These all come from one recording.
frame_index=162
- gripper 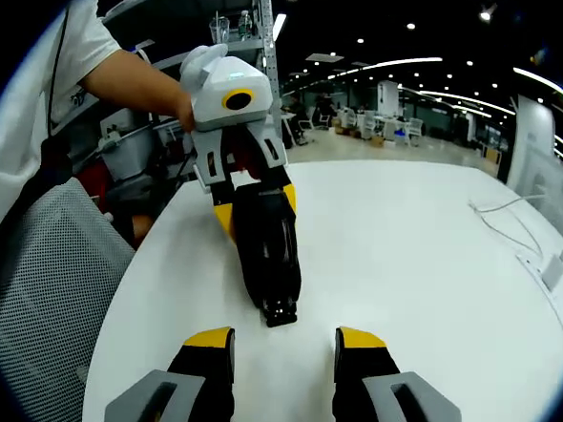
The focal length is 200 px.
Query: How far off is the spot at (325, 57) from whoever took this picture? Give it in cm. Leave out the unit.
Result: 362.1
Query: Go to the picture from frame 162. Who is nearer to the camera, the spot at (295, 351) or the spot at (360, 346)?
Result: spot at (360, 346)
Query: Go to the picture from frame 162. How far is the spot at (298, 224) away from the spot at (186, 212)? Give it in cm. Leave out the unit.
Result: 18.8
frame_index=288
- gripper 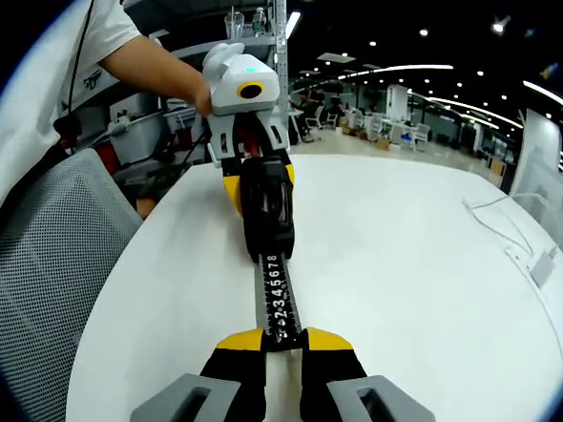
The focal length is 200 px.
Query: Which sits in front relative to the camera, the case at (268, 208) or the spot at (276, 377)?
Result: spot at (276, 377)
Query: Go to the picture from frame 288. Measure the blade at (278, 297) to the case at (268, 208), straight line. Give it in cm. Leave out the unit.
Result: 7.0
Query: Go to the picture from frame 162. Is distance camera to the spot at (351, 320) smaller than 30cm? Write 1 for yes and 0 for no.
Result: 1
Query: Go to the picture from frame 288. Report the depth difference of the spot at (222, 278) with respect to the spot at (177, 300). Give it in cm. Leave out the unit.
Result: 2.4
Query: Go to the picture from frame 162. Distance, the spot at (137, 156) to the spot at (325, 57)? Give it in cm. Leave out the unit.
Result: 459.1
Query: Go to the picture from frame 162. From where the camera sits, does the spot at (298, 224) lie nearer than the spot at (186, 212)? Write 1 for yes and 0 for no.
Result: 1
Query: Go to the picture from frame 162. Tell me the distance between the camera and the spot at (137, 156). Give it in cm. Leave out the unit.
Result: 94.7
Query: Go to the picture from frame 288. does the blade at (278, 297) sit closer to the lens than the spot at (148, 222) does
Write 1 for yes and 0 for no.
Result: 1
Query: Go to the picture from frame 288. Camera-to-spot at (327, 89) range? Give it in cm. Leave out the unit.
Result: 447.4
